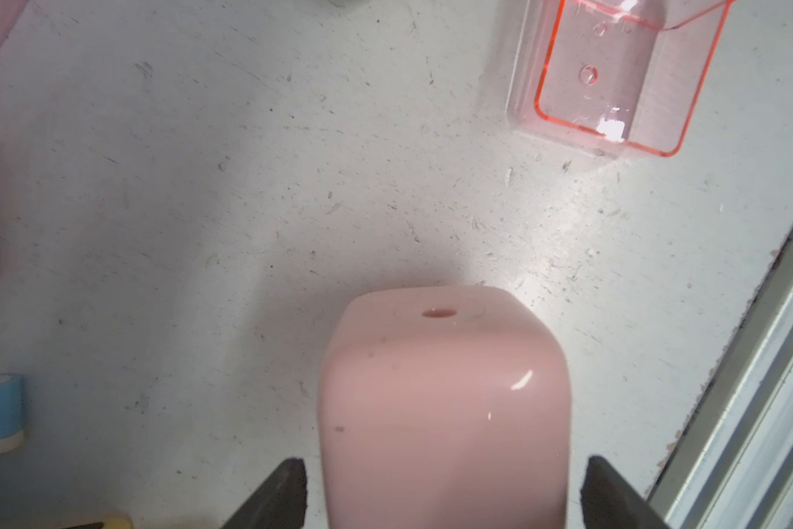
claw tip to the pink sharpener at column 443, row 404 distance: 27 mm
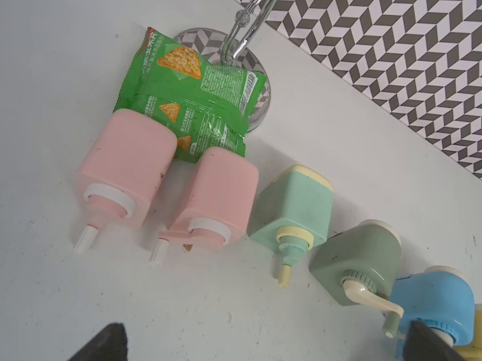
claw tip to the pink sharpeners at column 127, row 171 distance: 157 mm
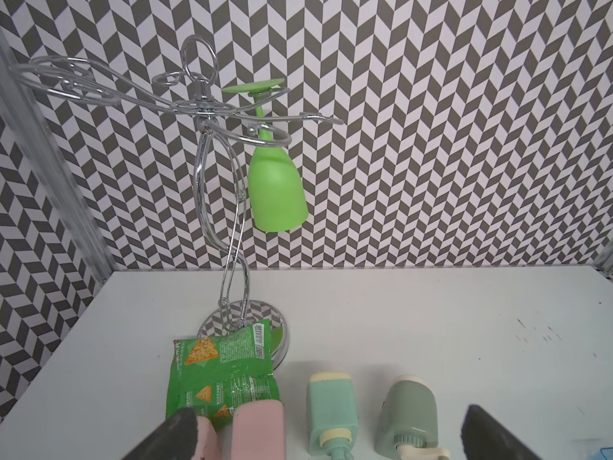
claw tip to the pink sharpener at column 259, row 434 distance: 214 mm
